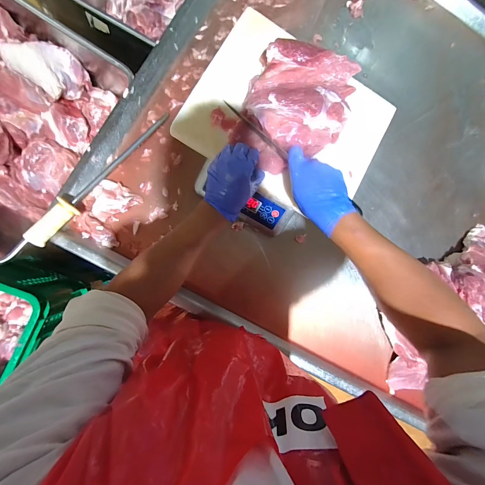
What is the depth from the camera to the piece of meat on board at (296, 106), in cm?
43.7
